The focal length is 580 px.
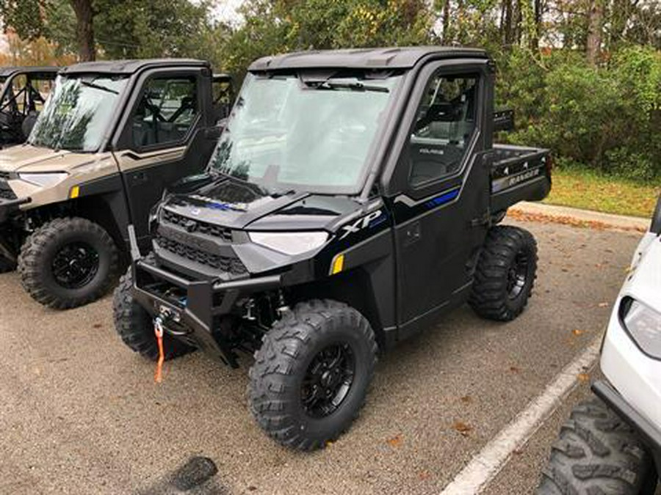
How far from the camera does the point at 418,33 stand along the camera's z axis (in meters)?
13.4

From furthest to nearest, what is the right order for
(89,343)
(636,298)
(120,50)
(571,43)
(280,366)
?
1. (120,50)
2. (571,43)
3. (89,343)
4. (280,366)
5. (636,298)

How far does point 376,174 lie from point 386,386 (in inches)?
57.0

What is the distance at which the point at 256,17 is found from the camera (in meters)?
18.8

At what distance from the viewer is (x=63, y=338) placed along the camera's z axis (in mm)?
4516

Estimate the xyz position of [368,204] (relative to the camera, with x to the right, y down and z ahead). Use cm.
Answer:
(20, -23, 311)

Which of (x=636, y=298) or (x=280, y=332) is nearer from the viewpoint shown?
(x=636, y=298)

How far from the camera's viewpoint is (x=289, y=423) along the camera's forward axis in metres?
2.88

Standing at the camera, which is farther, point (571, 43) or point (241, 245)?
point (571, 43)

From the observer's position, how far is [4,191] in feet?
16.5

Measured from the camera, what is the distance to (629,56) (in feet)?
33.2

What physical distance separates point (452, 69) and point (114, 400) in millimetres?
2961

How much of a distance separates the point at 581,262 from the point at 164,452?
4.96m

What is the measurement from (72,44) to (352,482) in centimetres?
3297

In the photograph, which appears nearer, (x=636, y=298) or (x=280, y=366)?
(x=636, y=298)

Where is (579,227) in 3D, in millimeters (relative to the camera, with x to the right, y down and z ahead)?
(3387, -270, 7855)

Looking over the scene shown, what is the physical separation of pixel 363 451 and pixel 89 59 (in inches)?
689

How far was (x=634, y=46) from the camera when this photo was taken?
11.0m

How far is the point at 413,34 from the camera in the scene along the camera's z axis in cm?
1354

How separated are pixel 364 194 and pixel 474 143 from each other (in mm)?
1166

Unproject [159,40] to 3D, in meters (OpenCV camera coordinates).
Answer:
(-7.54, -9.10, 25.34)

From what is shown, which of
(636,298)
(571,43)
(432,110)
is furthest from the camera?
(571,43)

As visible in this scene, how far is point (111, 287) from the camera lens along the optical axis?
5.50m
